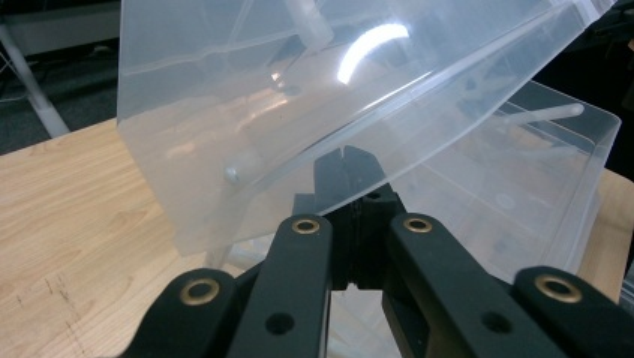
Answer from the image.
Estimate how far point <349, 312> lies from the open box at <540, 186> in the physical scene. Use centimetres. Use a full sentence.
From the open box at <540, 186> to point <349, 312> it is 34.0 cm.

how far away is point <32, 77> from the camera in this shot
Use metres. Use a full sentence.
From the lens, point <32, 77> is about 1.324 m away.

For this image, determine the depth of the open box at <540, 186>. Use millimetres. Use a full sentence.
Along the camera's viewing axis, the open box at <540, 186> is 450 mm out.

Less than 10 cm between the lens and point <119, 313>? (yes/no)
No

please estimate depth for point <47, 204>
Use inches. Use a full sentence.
Point <47, 204> sits 13.4 in from the camera.

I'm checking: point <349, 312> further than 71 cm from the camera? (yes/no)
No

